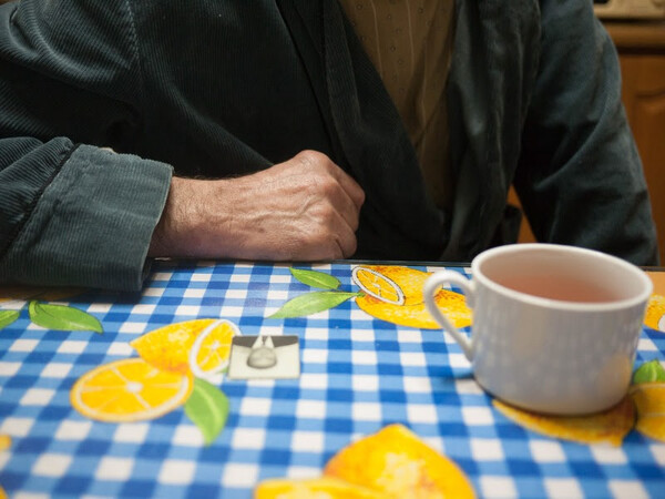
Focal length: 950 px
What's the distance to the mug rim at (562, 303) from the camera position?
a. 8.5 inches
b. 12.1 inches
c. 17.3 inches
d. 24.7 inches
c.
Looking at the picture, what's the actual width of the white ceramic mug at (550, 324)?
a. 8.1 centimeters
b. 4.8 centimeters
a.
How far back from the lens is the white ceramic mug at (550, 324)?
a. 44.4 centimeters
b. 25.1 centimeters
a.
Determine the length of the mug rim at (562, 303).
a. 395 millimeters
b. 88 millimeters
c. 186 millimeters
b.
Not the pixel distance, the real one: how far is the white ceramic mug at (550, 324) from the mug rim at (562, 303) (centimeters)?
1.2 centimeters.
